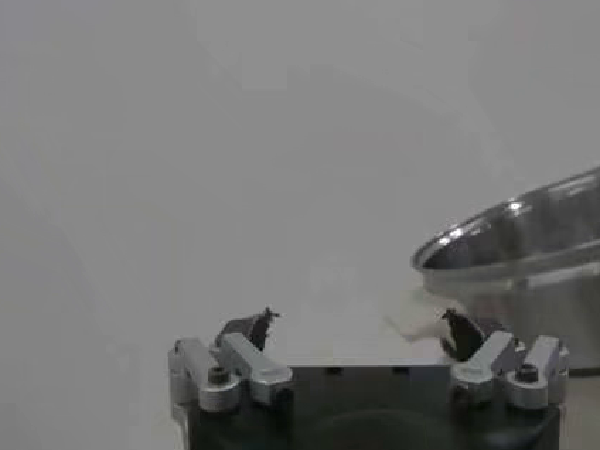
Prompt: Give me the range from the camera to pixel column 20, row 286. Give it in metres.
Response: Approx. 0.642 m.

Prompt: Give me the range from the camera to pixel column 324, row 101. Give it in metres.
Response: Approx. 0.674 m.

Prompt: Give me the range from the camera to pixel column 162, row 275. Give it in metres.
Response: Approx. 0.663 m.

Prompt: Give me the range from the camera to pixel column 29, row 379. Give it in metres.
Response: Approx. 0.648 m.

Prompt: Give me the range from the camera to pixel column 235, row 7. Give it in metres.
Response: Approx. 0.654 m.

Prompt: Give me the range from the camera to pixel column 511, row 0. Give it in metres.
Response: Approx. 0.724 m.

